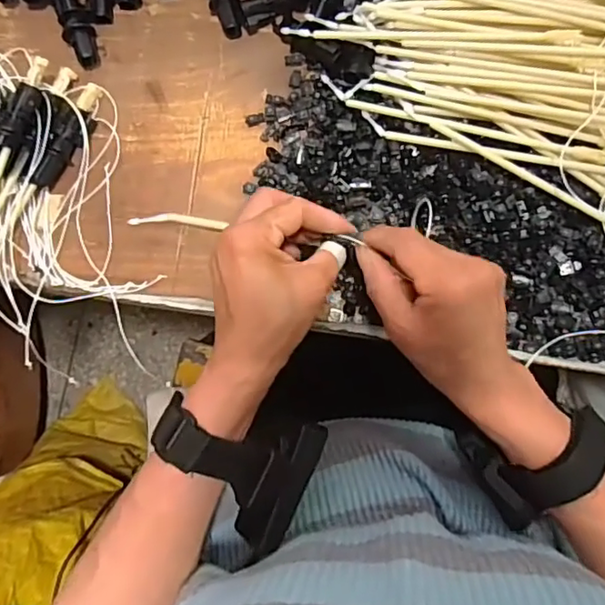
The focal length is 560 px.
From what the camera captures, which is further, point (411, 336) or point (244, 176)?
point (244, 176)

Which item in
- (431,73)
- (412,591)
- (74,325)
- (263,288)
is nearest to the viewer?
(412,591)

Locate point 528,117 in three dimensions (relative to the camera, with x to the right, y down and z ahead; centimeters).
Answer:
(17.5, -14.4, 40.9)

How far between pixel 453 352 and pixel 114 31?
368 millimetres

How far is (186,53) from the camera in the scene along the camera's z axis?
0.439 meters

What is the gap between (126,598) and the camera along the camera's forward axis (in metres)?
0.325

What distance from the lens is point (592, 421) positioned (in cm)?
34.3

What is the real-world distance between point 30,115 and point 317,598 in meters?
0.359

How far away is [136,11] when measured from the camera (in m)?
0.439

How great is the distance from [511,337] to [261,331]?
0.666 ft

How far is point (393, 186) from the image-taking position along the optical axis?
41.9 cm

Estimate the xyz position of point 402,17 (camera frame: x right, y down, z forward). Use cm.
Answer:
(7.6, -21.7, 39.2)

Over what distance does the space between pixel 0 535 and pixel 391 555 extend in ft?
1.620

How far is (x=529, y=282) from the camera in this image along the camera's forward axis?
40.6cm

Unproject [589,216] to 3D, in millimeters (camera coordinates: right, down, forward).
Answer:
(218, -67, 409)

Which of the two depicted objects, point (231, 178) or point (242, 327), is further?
point (231, 178)

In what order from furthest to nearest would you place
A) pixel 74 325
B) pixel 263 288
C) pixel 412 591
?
pixel 74 325, pixel 263 288, pixel 412 591

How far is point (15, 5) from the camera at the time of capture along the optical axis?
439 mm

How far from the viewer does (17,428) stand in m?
0.926

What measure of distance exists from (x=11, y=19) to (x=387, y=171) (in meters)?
0.335

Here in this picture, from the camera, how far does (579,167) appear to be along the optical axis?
41.1cm

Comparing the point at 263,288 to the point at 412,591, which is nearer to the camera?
the point at 412,591

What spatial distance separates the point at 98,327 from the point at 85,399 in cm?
12.6
